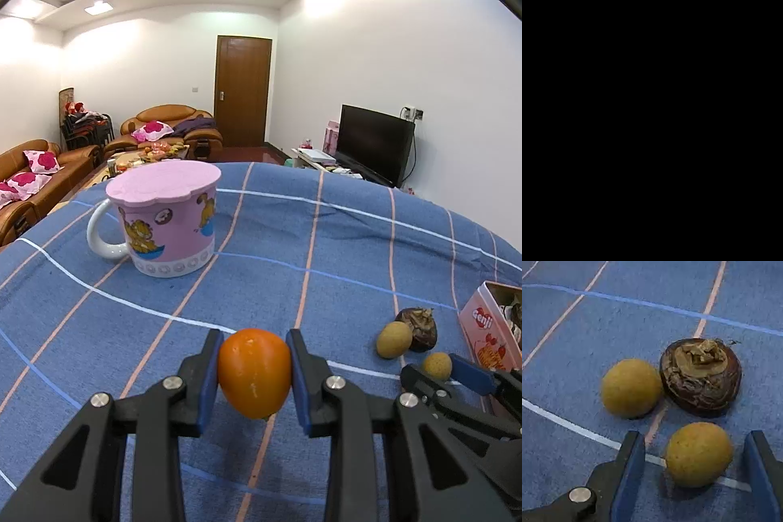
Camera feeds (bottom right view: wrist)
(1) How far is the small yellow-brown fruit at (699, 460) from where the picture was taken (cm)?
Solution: 10.4 cm
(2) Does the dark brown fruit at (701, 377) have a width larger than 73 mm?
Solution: no
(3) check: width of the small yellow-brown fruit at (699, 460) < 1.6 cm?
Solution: no
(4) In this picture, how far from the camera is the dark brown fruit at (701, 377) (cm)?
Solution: 12.7 cm
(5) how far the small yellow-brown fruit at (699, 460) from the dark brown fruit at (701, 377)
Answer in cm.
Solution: 3.8 cm
